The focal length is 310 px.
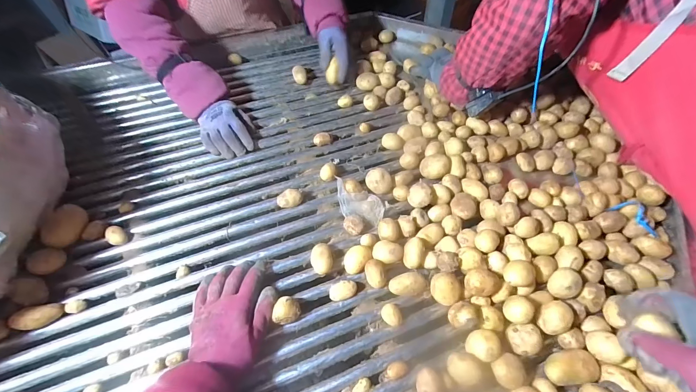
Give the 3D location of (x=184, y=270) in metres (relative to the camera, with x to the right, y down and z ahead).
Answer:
(-0.261, 0.118, 0.501)

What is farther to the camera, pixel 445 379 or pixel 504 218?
pixel 504 218

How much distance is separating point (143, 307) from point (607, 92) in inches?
32.72

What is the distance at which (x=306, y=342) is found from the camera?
1.453ft

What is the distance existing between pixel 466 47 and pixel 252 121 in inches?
17.42

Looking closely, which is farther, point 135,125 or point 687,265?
point 135,125

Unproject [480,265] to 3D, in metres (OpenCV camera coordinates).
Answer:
(0.196, 0.102, 0.463)

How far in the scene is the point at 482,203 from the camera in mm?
546

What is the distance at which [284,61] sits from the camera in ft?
2.681

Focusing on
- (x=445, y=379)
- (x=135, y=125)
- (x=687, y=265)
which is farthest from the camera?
(x=135, y=125)

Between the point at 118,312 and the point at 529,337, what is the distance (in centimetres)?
59.3

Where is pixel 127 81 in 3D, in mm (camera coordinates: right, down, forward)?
(-533, -276, 757)

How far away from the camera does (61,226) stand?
496 millimetres

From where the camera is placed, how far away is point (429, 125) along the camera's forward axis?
0.656 metres

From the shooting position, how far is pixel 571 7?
0.424 m

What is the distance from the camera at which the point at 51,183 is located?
1.640ft

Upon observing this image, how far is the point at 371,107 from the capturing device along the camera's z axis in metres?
0.704

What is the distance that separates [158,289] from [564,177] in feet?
2.486

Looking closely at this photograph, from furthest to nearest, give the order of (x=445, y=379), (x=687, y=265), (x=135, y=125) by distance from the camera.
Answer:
1. (x=135, y=125)
2. (x=687, y=265)
3. (x=445, y=379)

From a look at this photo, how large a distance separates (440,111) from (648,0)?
0.340 metres

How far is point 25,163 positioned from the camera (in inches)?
17.48

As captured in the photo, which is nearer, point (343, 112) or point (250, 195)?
point (250, 195)

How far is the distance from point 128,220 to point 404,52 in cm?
76.0
